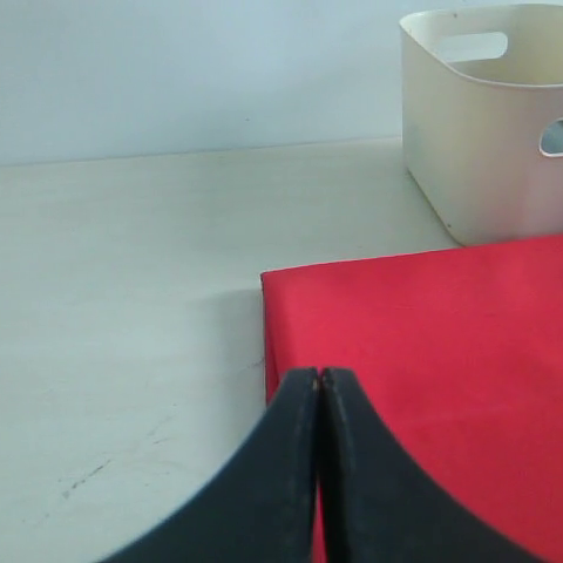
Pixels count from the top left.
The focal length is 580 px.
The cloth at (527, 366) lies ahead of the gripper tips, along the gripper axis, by 209 mm.
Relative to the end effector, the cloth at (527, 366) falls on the right.
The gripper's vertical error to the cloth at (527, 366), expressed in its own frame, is 117 mm down.
